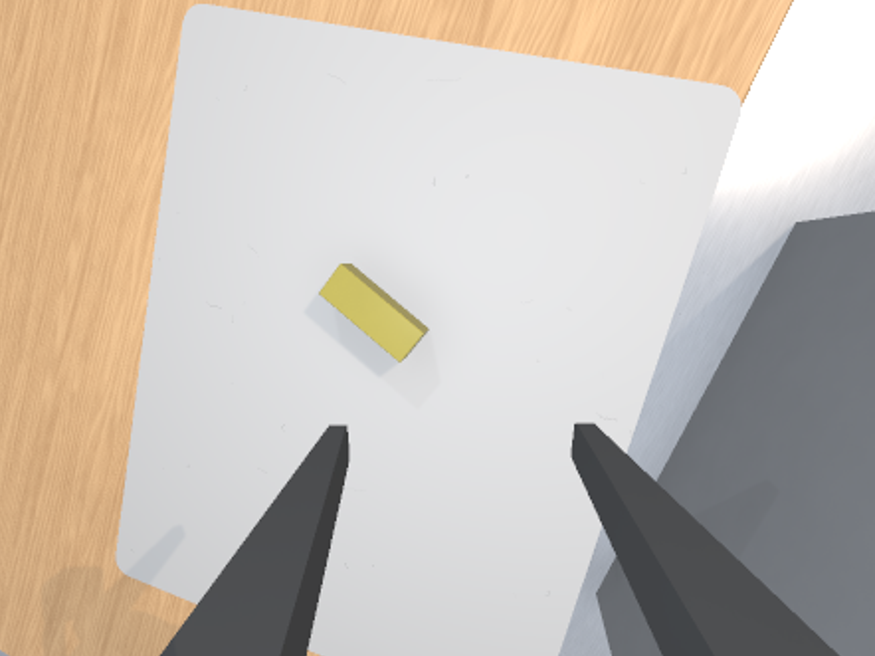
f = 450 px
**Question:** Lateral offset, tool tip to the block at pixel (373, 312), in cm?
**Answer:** Close to 4.5 cm left.

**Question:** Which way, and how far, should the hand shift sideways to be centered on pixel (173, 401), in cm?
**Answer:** My estimate is 22.7 cm left.

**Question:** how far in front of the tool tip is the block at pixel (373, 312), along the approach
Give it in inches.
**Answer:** Roughly 7.6 in ahead of the tips.

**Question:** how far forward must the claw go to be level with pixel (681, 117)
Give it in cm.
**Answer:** Looks like 20.8 cm.

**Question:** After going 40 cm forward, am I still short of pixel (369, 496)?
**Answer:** No

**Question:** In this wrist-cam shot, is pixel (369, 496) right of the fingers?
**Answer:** No

